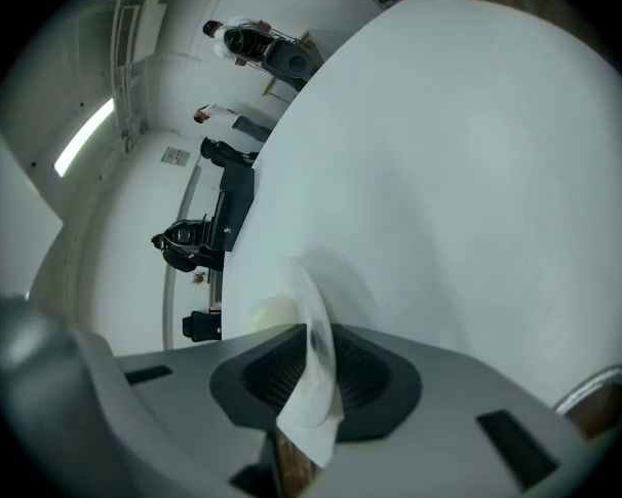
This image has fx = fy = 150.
What's the z-distance of point (217, 221) from the camera, in cm? Leave out the unit.
36.2
What's the z-distance of point (243, 299) from the camera, in cm? Leave out the unit.
30.9
What's the z-distance of point (274, 133) from the camera, in cm? Leave out the unit.
32.0
What's the z-distance of point (224, 215) from the camera, in cm? Leave out the unit.
35.0
